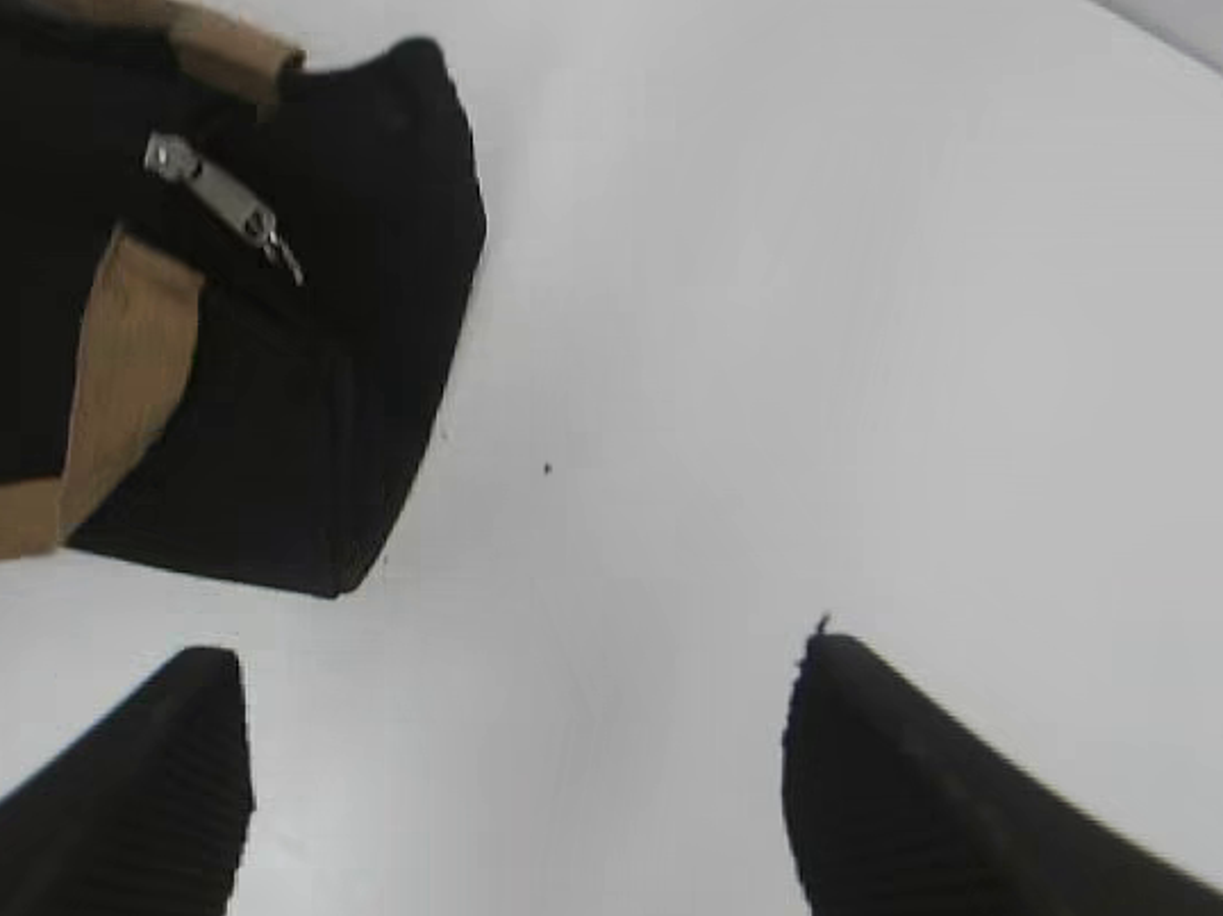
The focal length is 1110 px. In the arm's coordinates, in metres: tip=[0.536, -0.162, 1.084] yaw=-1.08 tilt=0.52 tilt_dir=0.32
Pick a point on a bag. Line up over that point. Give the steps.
Bag: pixel (144, 292)
Spot straight below the gripper: (430, 636)
Error right in the picture ≈ -0.069 m
Error up in the picture ≈ 0.085 m
Picture right, in the arm's axes = (cos(yaw), sin(yaw)) = (cos(-1.08), sin(-1.08)) = (0.471, -0.882)
Picture up, in the arm's axes = (-sin(yaw), cos(yaw)) = (0.882, 0.471)
Move = error right × picture right + error up × picture up = -0.069 × (0.471, -0.882) + 0.085 × (0.882, 0.471) = (0.042, 0.101) m
Goal = tip + move = (0.536, -0.162) + (0.042, 0.101) = (0.578, -0.061) m
Distance to move = √(0.042² + 0.101²) = 0.109 m
Lined up already (within 0.02 m)? 0.109 ≥ 0.02, so no
